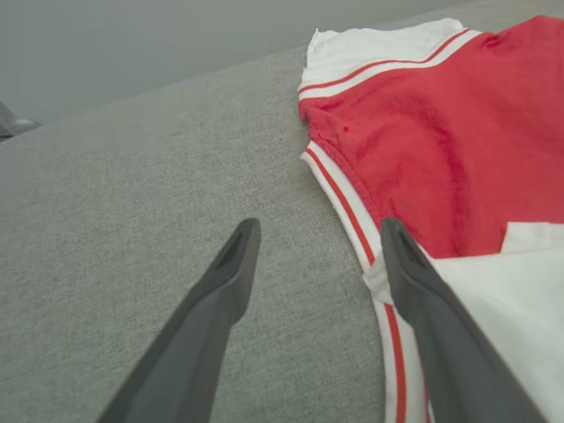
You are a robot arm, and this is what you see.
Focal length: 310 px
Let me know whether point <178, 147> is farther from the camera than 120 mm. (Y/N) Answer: Y
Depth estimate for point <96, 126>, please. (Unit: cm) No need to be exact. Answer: Depth: 27 cm.
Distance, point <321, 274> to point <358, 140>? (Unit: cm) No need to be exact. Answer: It's about 8 cm.
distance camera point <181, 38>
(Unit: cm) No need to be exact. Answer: Point <181, 38> sits about 46 cm away.
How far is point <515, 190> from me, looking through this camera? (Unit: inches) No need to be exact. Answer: Roughly 6 in from the viewpoint.
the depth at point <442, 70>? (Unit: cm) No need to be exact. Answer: I'd say 21 cm.
